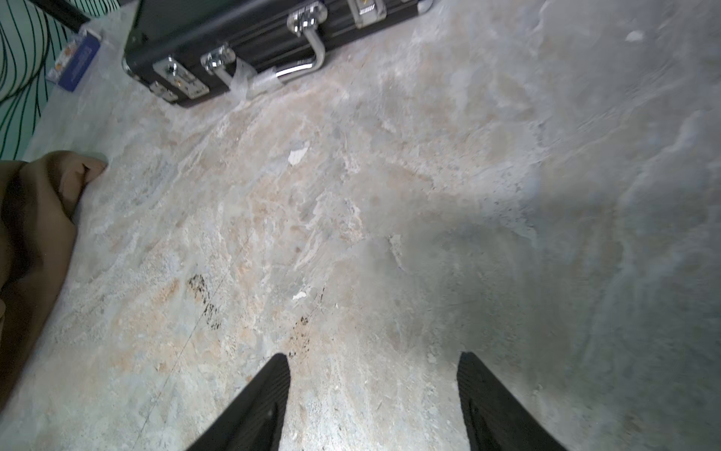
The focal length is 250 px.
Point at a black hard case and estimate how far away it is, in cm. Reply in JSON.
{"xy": [178, 29], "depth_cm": 22.3}
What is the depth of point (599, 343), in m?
0.12
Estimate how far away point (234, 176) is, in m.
0.24
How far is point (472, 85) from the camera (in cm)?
18.4
